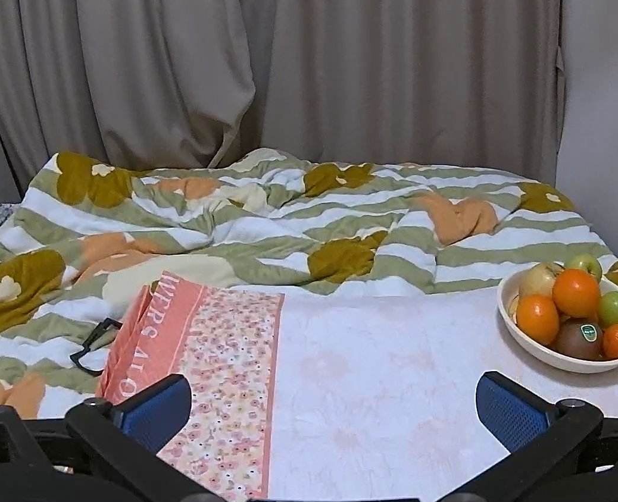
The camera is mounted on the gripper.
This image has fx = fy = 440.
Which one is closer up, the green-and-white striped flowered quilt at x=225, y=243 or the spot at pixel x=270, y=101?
The green-and-white striped flowered quilt at x=225, y=243.
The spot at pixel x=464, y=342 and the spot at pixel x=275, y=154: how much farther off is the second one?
1.029 m.
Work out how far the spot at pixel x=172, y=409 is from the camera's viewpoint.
0.124 m.
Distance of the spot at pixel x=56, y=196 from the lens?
1.099 m.
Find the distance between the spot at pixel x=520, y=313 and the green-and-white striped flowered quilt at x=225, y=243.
0.751 m.
